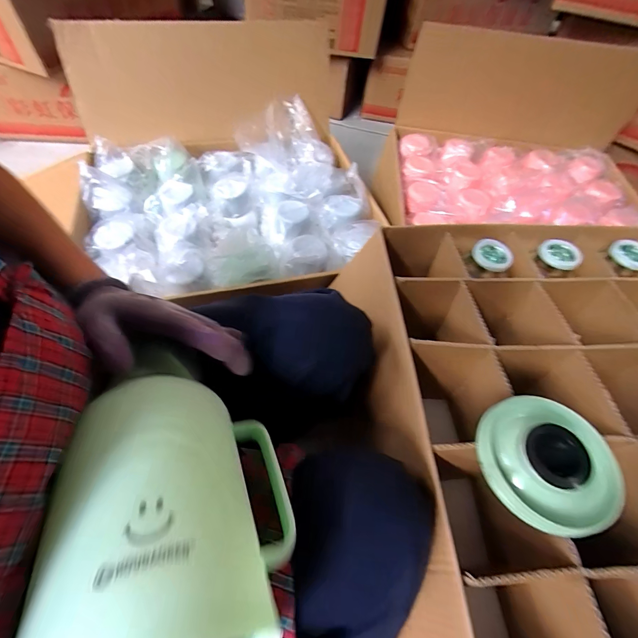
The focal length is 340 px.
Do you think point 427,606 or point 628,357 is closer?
point 427,606

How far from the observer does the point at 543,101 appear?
1192mm

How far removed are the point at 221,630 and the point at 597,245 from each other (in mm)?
729

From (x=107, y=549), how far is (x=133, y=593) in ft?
0.085

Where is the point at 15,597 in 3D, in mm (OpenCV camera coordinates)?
(-163, 148, 183)

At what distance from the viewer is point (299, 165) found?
0.772 metres

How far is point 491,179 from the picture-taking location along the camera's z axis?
93.9cm

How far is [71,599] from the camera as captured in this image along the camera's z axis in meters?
0.158

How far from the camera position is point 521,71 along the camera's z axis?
1.072m

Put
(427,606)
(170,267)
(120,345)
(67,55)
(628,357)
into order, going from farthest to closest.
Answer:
(67,55) → (170,267) → (628,357) → (427,606) → (120,345)

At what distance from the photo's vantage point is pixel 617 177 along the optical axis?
1.016 m

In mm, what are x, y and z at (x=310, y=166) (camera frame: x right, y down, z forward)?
(-21, -356, 768)

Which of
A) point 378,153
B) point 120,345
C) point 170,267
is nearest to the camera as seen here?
point 120,345

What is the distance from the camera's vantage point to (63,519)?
0.182 meters

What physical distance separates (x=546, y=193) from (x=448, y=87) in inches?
24.23

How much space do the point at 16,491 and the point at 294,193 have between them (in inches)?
28.29

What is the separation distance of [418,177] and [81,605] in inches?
38.60

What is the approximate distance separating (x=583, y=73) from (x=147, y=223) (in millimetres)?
1349

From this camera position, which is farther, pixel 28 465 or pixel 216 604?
pixel 28 465

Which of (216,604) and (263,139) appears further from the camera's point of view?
(263,139)

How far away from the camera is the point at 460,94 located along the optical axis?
123.6 cm

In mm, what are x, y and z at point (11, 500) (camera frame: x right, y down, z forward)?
(-162, 95, 177)

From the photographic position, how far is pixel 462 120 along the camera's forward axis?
1369 millimetres
